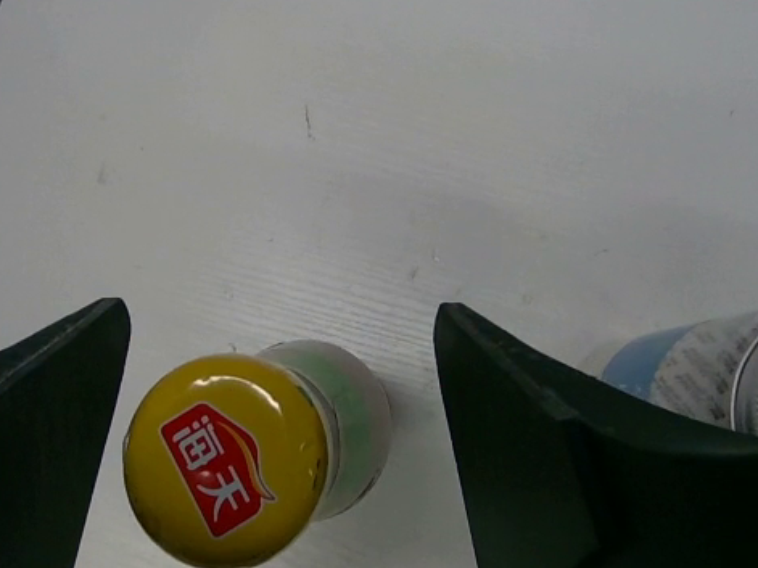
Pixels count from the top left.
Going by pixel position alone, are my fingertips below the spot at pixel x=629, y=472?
no
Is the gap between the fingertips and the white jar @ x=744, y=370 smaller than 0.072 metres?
no
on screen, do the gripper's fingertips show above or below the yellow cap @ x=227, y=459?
above
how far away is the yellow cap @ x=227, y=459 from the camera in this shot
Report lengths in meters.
0.095 metres
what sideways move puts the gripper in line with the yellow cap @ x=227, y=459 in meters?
0.006 metres to the left
